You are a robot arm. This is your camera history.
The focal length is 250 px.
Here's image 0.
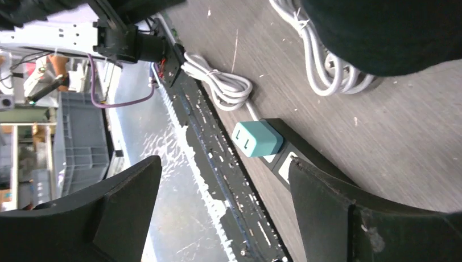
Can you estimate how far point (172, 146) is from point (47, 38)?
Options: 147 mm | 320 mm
320 mm
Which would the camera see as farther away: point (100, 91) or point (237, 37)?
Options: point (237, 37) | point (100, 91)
point (100, 91)
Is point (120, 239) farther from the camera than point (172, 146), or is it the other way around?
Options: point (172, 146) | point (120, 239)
point (172, 146)
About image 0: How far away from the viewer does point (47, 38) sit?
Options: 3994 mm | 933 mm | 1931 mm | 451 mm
451 mm
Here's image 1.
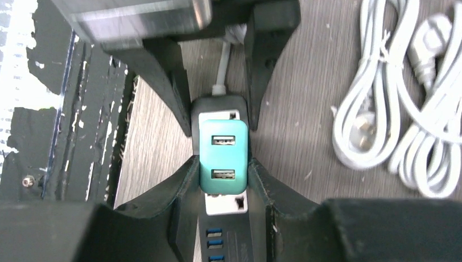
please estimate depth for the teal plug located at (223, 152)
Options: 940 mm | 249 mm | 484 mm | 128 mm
128 mm
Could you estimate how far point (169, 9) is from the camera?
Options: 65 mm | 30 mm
65 mm
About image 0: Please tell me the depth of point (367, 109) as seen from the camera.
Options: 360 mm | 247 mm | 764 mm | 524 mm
247 mm
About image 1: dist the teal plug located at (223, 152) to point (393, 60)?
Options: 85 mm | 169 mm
169 mm
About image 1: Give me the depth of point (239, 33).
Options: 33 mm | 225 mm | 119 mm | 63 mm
225 mm
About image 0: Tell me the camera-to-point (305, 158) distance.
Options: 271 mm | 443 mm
271 mm
